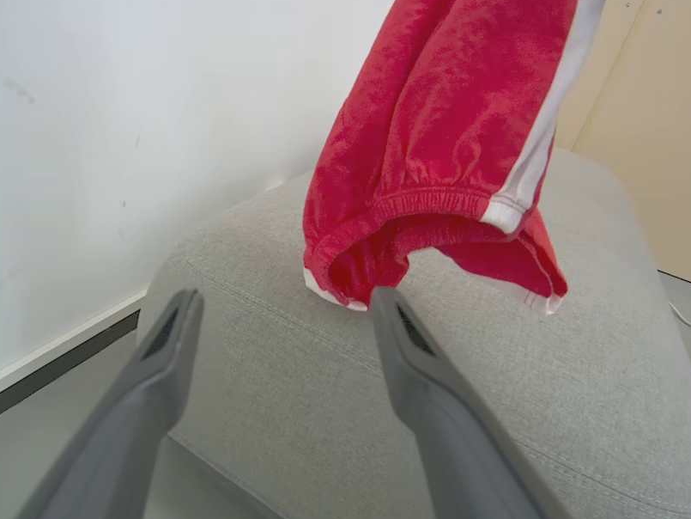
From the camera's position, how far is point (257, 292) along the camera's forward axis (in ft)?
1.289

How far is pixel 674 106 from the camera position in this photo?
4.579ft

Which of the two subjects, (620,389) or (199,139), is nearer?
(620,389)

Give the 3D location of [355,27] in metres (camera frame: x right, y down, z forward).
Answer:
(0.025, -0.596, 1.090)

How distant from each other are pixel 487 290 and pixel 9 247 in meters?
0.556

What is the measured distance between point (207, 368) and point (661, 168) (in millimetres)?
1608

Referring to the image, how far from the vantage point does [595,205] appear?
690 millimetres

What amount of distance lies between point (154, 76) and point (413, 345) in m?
0.627

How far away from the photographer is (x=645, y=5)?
4.401 feet

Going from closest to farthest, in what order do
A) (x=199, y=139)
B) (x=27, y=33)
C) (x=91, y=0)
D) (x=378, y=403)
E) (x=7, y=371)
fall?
(x=378, y=403) < (x=27, y=33) < (x=91, y=0) < (x=7, y=371) < (x=199, y=139)

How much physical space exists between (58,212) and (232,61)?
39.5cm

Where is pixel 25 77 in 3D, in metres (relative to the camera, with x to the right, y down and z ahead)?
(-0.350, -0.202, 0.407)

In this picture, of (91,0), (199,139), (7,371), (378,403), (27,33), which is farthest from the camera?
(199,139)

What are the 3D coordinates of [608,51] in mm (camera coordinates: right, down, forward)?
(807, -646, 1413)

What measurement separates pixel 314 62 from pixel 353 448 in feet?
2.851

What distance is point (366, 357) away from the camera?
36.1cm

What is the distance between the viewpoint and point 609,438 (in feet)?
1.129

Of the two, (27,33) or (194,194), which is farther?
(194,194)

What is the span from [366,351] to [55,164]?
0.447 metres

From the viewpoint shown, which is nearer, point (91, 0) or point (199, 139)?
point (91, 0)

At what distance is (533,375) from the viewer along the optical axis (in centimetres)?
36.9

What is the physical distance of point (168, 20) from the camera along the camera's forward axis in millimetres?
557

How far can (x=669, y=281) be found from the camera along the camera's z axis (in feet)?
5.208
